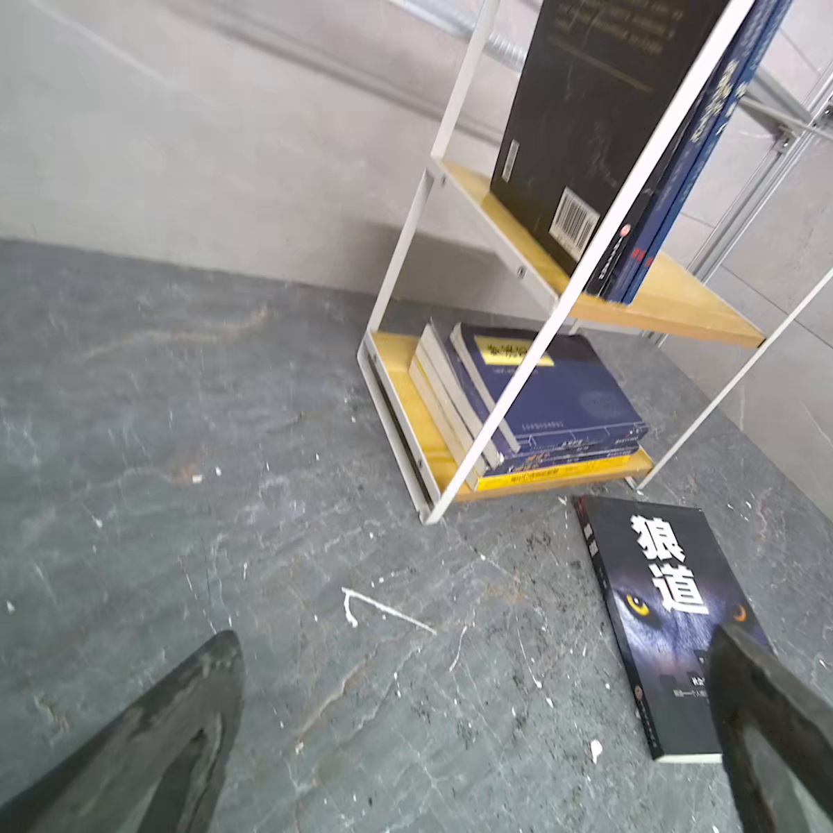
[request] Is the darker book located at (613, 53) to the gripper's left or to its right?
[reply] Right for the darker book located at (613, 53).
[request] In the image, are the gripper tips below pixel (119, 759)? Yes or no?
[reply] No.
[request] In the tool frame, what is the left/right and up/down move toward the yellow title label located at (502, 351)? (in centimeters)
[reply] Shift 2.5 cm right and 6.9 cm down.
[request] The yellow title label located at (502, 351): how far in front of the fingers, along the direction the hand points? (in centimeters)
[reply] Around 34.0 cm forward.
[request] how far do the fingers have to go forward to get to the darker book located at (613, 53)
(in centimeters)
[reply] 24.8 cm from the fingertips.
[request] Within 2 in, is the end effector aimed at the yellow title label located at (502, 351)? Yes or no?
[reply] No
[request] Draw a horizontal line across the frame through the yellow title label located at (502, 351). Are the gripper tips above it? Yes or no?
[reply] No.
